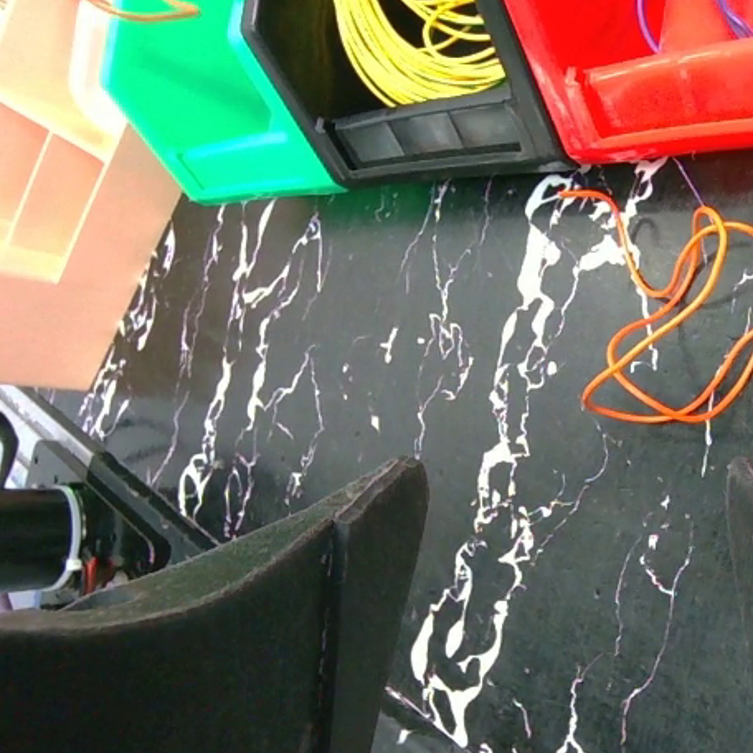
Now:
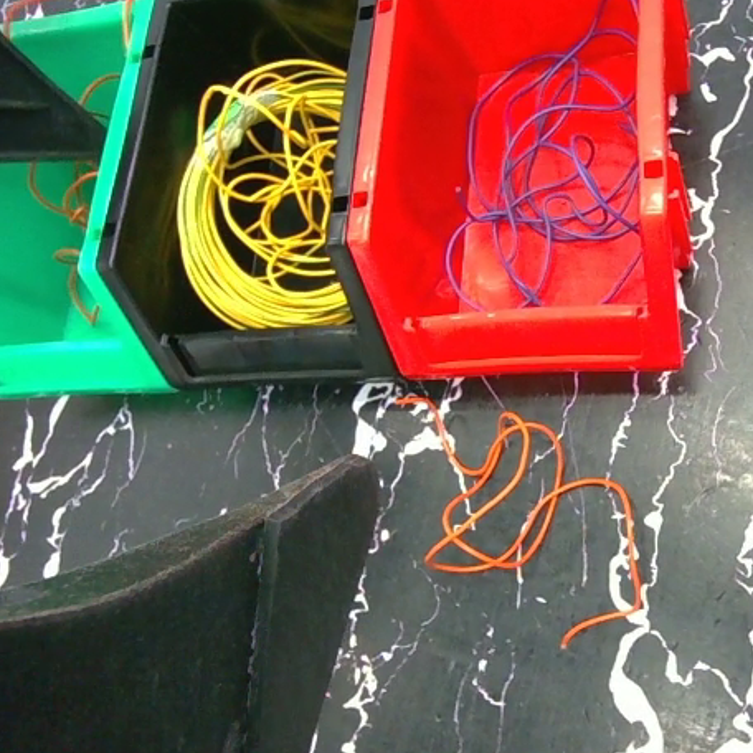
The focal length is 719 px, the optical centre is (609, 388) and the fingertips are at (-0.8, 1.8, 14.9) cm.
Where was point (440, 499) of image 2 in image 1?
[616, 326]
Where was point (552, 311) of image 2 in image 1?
out of view
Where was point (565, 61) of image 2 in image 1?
out of view
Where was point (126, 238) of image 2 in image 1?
out of view
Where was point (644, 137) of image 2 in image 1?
out of view
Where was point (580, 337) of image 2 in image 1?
out of view
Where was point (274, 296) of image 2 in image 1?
[436, 67]
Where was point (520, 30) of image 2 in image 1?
out of view
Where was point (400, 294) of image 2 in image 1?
[566, 38]
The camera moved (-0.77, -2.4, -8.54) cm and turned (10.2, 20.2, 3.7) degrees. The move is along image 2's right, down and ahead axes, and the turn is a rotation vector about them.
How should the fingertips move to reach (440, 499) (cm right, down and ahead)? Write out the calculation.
Match in image 1: (616, 326)
Lens distortion: small
Corrected for the turn = (616, 326) rotated by (-10.2, -20.2, -3.7) degrees = (352, 464)
Parallax in x = 352 - 440 = -88 px
Pixels from centre = 352 - 609 = -257 px
Depth = (focal length * move right - pixels from centre * move ahead) / parallax = (719 * (-0.77) - (-257) * (-8.54)) / (-88) = (-553.63 - 2194.78) / (-88) = -2748.41 / (-88) = 31.2 cm
Right of the camera = (x - centre x) * depth / focal length = (440 - 609) * 31.2 / 719 = -7.3 cm
Down from the camera = (y - centre y) * depth / focal length = (499 - 388) * 31.2 / 719 = 4.8 cm
Offset = (right, down, depth) - fingertips = (-7.3, 4.8, 31.2) - (-0.8, 1.8, 14.9) = (-6.5, 3.0, 16.3) cm
Between the fingers? no
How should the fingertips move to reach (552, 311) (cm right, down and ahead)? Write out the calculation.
Match in image 1: out of view, so can't triangulate
Depth by eye: about 27.8 cm
Right of the camera = (x - centre x) * depth / focal length = (552 - 609) * 27.8 / 719 = -2.2 cm
Down from the camera = (y - centre y) * depth / focal length = (311 - 388) * 27.8 / 719 = -3.0 cm
Offset = (right, down, depth) - fingertips = (-2.2, -3.0, 27.8) - (-0.8, 1.8, 14.9) = (-1.4, -4.8, 12.9) cm
Between the fingers? no
